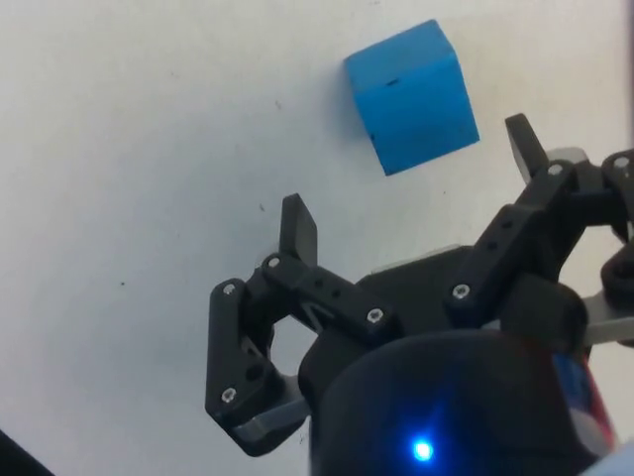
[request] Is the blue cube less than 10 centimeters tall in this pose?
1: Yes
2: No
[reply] 1
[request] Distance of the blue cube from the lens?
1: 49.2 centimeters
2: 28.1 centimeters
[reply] 2
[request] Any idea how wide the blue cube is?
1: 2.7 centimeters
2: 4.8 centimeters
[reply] 2
